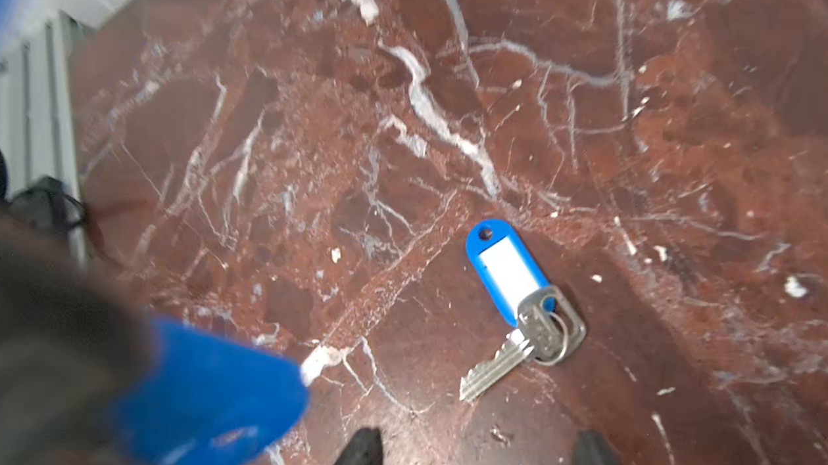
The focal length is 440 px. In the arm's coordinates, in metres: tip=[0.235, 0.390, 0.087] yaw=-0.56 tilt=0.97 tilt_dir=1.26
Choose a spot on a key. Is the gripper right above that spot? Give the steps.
Key: at (488, 371)
Where the gripper would land: (539, 440)
Gap right in the image ≈ -0.017 m
Gap up in the image ≈ 0.022 m
Image right, in the arm's axes = (cos(yaw), sin(yaw)) = (cos(-0.56), sin(-0.56)) = (0.847, -0.531)
Image up, in the arm's axes = (-sin(yaw), cos(yaw)) = (0.531, 0.847)
Move = gap right × image right + gap up × image up = -0.017 × (0.847, -0.531) + 0.022 × (0.531, 0.847) = (-0.003, 0.028) m
Target = tip + move = (0.235, 0.390) + (-0.003, 0.028) = (0.232, 0.418) m
Length of the move = √((-0.003)² + 0.028²) = 0.028 m
Lined up (within 0.02 m)? 0.028 ≥ 0.02, so no
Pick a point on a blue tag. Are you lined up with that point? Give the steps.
Blue tag: at (506, 267)
Where the gripper would land: (539, 440)
Gap right in the image ≈ -0.008 m
Gap up in the image ≈ 0.060 m
Image right, in the arm's axes = (cos(yaw), sin(yaw)) = (cos(-0.56), sin(-0.56)) = (0.847, -0.531)
Image up, in the arm's axes = (-sin(yaw), cos(yaw)) = (0.531, 0.847)
Move = gap right × image right + gap up × image up = -0.008 × (0.847, -0.531) + 0.060 × (0.531, 0.847) = (0.025, 0.055) m
Target = tip + move = (0.235, 0.390) + (0.025, 0.055) = (0.260, 0.445) m
Length of the move = √(0.025² + 0.055²) = 0.060 m
Lined up (within 0.02 m)? 0.060 ≥ 0.02, so no
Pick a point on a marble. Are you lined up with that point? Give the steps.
Marble: at (734, 40)
Where the gripper would land: (539, 440)
Gap right in the image ≈ 0.097 m
Gap up in the image ≈ 0.143 m
Image right, in the arm's axes = (cos(yaw), sin(yaw)) = (cos(-0.56), sin(-0.56)) = (0.847, -0.531)
Image up, in the arm's axes = (-sin(yaw), cos(yaw)) = (0.531, 0.847)
Move = gap right × image right + gap up × image up = 0.097 × (0.847, -0.531) + 0.143 × (0.531, 0.847) = (0.158, 0.070) m
Target = tip + move = (0.235, 0.390) + (0.158, 0.070) = (0.393, 0.460) m
Length of the move = √(0.158² + 0.070²) = 0.173 m
Lined up (within 0.02 m)? 0.173 ≥ 0.02, so no
